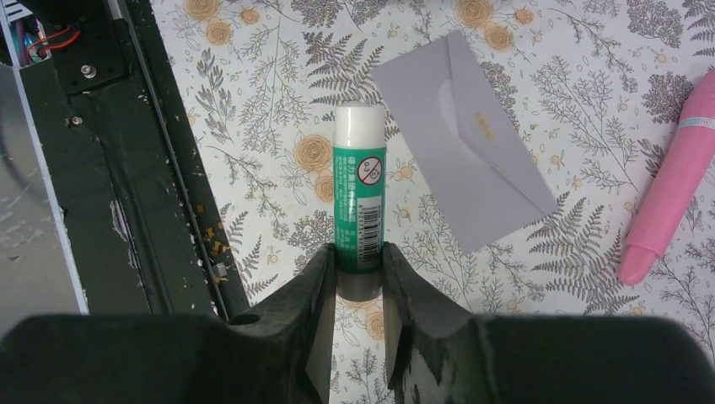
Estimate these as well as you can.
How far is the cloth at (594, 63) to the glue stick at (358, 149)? 39.6 centimeters
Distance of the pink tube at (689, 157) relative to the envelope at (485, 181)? 19.0 centimeters
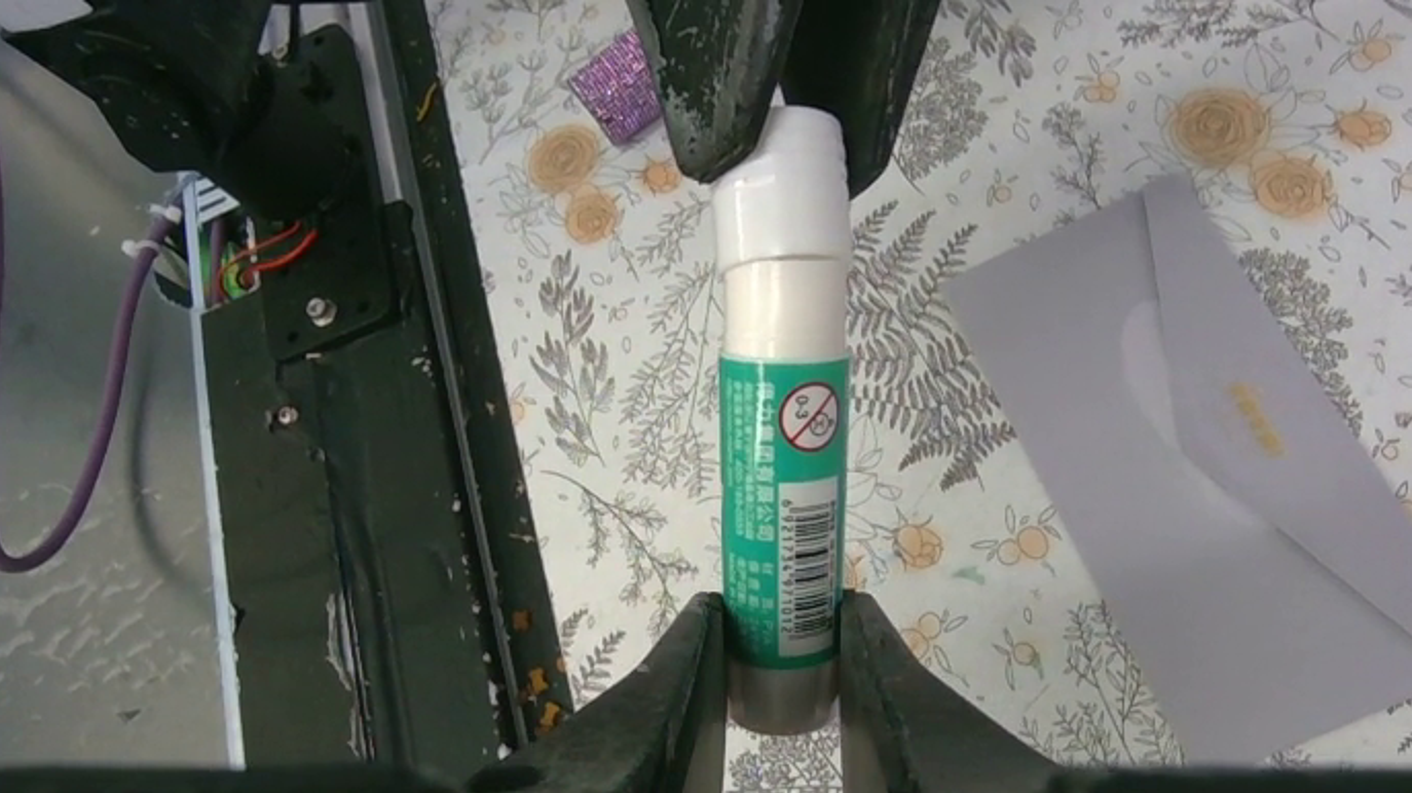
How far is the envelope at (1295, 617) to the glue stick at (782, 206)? 28.1 centimeters
